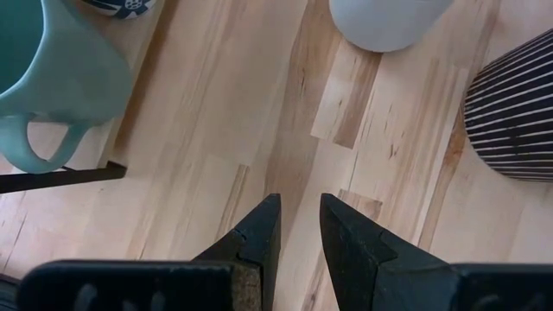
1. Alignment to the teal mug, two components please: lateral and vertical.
13.0 centimeters left, 4.4 centimeters up.
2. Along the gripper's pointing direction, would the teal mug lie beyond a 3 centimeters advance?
Yes.
